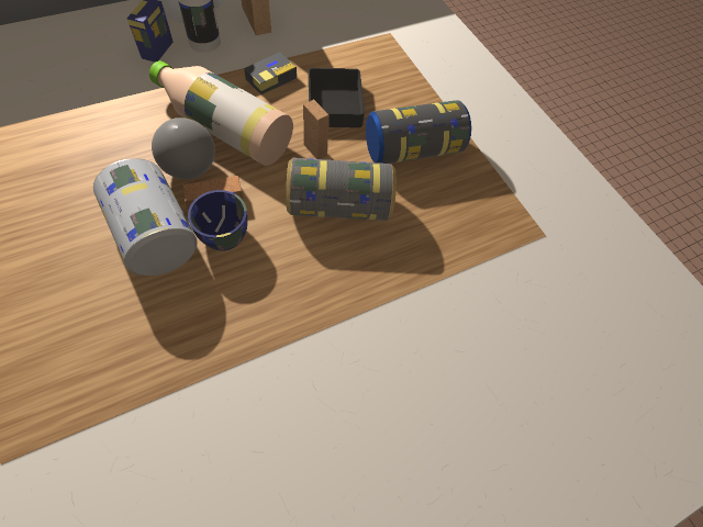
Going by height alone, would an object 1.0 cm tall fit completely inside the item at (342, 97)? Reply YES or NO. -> YES.
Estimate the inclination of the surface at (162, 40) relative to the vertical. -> 0 deg.
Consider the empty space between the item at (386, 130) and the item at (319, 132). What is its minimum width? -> 5.4 cm.
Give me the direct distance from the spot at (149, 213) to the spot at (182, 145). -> 10.1 cm.
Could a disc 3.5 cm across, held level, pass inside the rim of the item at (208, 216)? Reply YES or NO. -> YES.
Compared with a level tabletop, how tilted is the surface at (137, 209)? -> 3 deg.
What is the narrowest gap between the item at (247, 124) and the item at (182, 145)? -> 0.9 cm.
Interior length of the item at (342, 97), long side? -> 8.6 cm.
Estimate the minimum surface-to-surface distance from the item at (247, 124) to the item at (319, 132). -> 1.3 cm.
